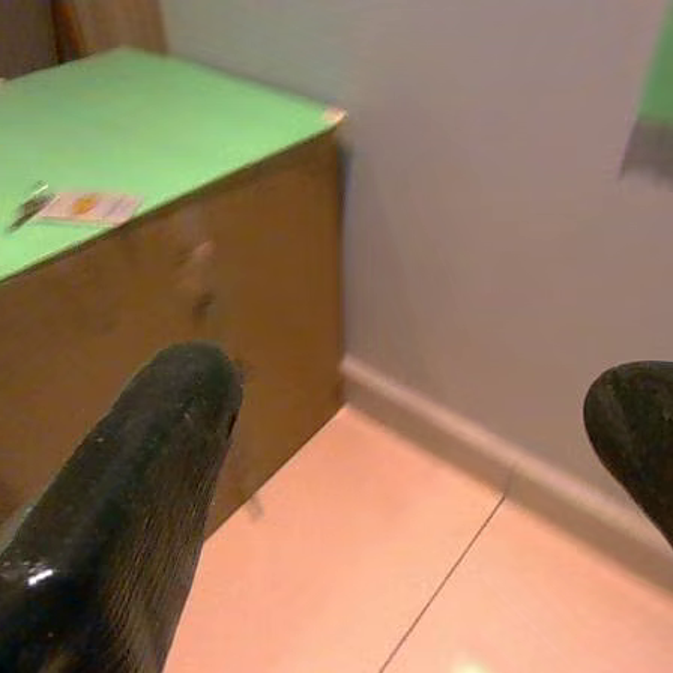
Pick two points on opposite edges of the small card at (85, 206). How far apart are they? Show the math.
True span ~ 8.3 cm
Edge pixels: (46, 204), (136, 210)
Span in pixels = sqrt((136 - 46)**2 + (210 - 204)**2) = 90 px
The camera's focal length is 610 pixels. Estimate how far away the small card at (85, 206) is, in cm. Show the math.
Distance = focal length * true span / span in pixels = 610 * 8.3 / 90 = 56.3 cm
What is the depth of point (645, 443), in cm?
8.7
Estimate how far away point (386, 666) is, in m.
0.750
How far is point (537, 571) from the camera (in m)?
0.837
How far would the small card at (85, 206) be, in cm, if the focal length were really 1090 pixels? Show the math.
Distance = focal length * true span / span in pixels = 1090 * 8.3 / 90 = 100.5 cm
